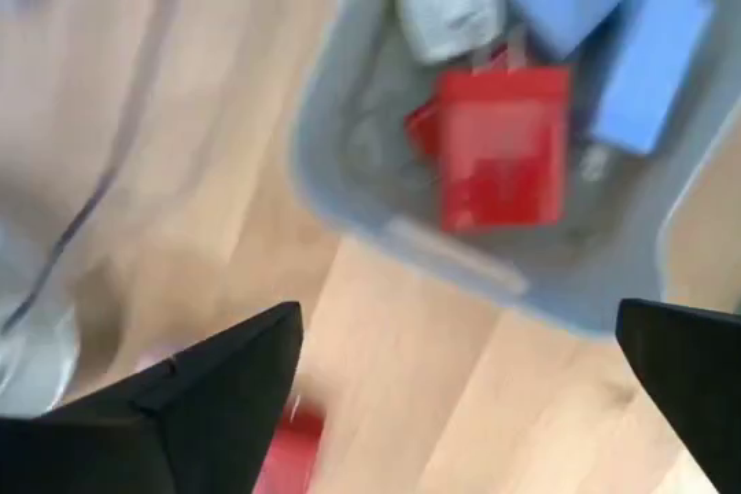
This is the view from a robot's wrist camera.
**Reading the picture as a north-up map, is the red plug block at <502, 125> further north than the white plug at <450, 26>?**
No

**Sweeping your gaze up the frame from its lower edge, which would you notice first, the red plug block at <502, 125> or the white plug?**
The red plug block

